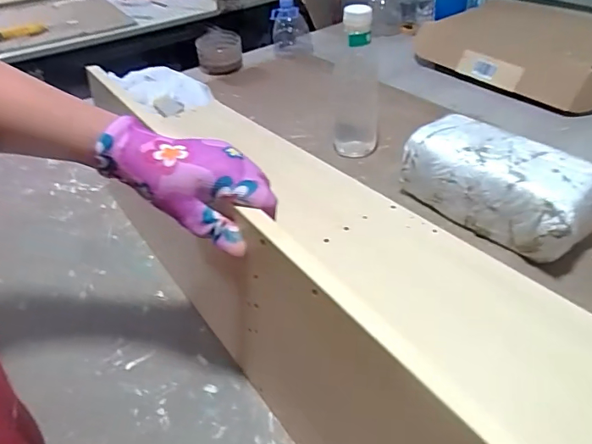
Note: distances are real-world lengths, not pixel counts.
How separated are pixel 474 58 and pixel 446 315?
29.07 inches

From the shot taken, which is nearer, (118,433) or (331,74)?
(118,433)

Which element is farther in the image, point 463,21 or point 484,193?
point 463,21

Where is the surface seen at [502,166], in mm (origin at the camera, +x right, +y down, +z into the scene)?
(256, -69, 577)

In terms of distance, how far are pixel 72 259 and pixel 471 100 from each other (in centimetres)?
81.8

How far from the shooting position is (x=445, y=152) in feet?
2.02

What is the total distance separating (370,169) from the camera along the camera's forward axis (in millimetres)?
790

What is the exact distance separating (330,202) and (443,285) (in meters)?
0.19

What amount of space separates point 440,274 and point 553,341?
0.13m

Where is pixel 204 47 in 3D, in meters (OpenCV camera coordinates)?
(-0.230, -0.439, 1.213)

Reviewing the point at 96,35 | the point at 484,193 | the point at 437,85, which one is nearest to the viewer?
the point at 484,193

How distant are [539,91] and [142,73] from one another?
0.86 metres

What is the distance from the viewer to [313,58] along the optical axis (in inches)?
48.28

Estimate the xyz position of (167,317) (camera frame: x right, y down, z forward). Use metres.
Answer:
(-0.149, 0.111, 0.547)

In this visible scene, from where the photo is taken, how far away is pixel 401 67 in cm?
113.9

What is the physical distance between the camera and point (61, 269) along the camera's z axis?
2.076 feet

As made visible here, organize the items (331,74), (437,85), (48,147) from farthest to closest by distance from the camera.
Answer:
(331,74)
(437,85)
(48,147)

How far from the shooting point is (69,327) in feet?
1.81

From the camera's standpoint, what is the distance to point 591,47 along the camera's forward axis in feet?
2.86

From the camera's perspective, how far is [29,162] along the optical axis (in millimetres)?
847

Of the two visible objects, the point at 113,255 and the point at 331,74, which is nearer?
the point at 113,255

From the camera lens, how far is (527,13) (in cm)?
111.2

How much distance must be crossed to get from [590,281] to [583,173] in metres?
0.13
